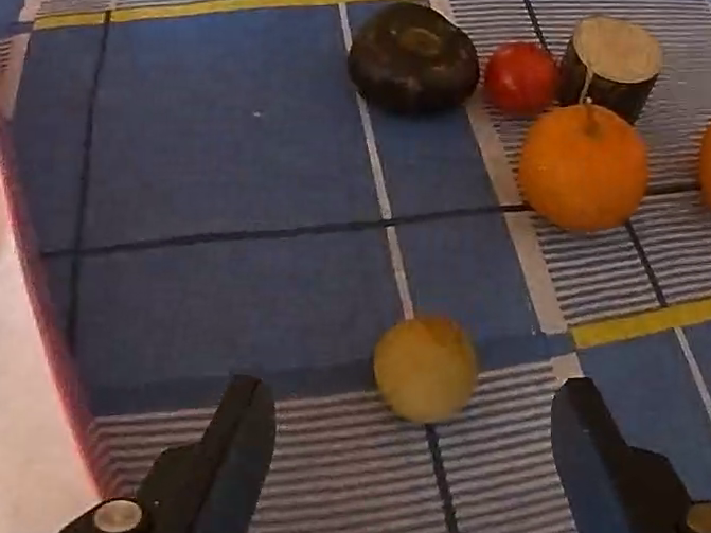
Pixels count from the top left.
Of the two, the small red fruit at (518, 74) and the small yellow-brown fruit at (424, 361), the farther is the small red fruit.
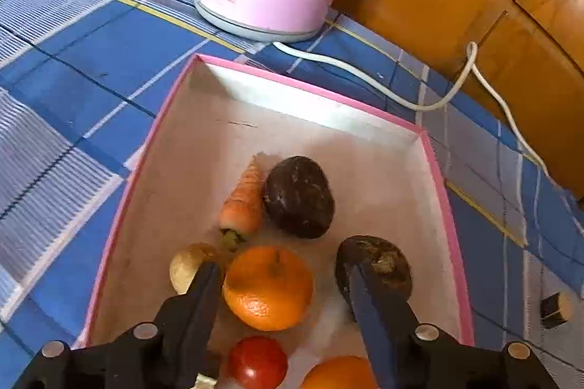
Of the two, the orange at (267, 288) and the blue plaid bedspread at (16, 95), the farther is the blue plaid bedspread.
